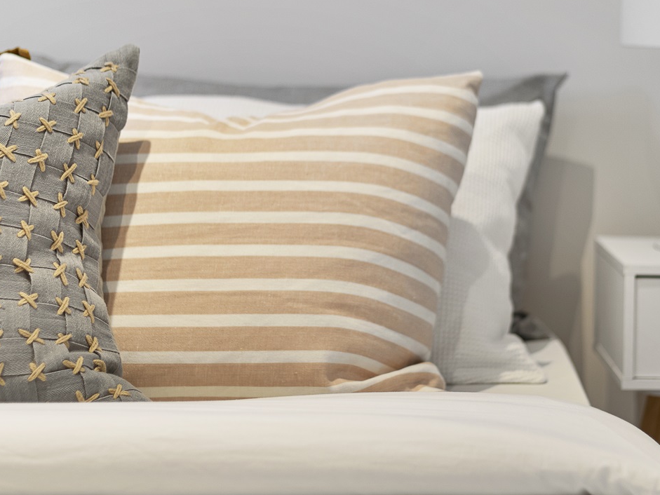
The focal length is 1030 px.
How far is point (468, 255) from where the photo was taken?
1.52m

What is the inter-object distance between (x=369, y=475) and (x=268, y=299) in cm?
45

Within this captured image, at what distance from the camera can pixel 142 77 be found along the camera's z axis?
1856mm

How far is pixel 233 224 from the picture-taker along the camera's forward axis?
1279mm

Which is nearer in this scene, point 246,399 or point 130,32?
point 246,399

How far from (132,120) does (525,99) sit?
735mm

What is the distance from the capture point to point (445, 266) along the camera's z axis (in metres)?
1.49

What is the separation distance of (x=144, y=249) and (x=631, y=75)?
1064 mm

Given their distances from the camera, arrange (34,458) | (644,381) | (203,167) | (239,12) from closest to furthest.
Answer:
1. (34,458)
2. (203,167)
3. (644,381)
4. (239,12)

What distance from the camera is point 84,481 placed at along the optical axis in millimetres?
831

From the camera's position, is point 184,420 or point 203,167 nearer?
point 184,420

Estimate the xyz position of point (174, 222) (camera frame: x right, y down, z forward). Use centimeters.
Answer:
(-19, -3, 129)

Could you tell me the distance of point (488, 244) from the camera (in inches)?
61.5

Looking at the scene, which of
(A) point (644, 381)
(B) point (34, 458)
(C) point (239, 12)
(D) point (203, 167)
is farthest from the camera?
(C) point (239, 12)

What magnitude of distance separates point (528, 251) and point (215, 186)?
2.60ft

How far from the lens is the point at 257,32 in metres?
1.96

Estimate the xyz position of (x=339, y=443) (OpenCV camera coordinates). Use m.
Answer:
(0.01, 0.16, 0.83)

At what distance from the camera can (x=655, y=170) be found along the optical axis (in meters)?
1.93

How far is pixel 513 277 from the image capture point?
180 centimetres

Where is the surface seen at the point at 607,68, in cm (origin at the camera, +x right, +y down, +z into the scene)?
(53, -34, 191)

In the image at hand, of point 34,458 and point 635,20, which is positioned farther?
point 635,20

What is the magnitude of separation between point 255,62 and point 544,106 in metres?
0.56

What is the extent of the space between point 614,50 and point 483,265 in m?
0.63
